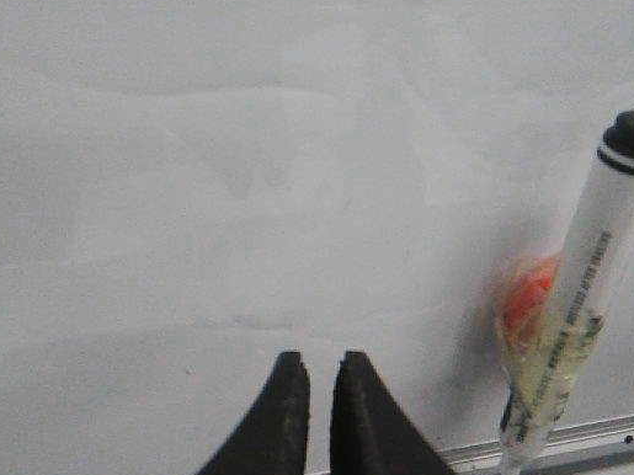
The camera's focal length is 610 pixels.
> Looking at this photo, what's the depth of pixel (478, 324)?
Roughly 177 millimetres
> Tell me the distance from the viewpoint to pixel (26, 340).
Roughly 139 millimetres
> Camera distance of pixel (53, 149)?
Roughly 117 millimetres
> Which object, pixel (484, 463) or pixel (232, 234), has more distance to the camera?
Pixel (484, 463)
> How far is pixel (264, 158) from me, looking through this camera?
Roughly 128 millimetres
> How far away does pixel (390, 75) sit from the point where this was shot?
Roughly 124 millimetres
